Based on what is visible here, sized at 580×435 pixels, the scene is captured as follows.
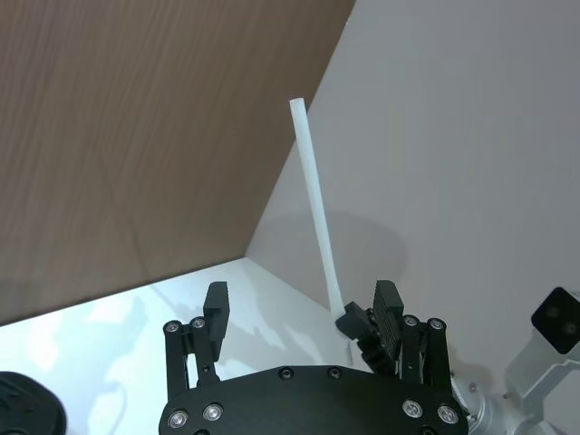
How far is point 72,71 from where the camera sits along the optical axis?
35.3 cm

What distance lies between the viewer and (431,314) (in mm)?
735

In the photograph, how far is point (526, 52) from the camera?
0.598 metres

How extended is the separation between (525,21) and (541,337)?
554mm

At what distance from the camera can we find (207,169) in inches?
24.46

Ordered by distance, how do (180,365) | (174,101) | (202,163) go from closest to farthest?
1. (180,365)
2. (174,101)
3. (202,163)

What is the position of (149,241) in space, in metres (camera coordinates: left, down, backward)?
(0.229, 0.037, -0.587)

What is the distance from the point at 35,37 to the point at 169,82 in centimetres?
16.4

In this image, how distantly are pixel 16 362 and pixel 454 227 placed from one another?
704 mm

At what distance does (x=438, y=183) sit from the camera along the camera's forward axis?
27.24 inches

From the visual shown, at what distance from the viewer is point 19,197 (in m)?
0.371

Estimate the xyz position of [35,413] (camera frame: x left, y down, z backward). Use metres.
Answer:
(0.173, 0.133, -0.242)

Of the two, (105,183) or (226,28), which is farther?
(226,28)

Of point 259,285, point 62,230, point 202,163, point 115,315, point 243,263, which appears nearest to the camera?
point 62,230

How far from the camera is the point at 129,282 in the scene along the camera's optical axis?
59.0 cm

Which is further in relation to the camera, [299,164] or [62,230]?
[299,164]

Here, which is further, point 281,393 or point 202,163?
point 202,163

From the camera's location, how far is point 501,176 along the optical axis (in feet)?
2.102

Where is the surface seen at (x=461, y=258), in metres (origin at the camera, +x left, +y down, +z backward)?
(-0.337, 0.077, -0.692)

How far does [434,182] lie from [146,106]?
0.530 meters

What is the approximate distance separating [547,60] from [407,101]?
229 millimetres

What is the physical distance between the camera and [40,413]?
243 millimetres

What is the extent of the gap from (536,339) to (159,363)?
1.417 feet
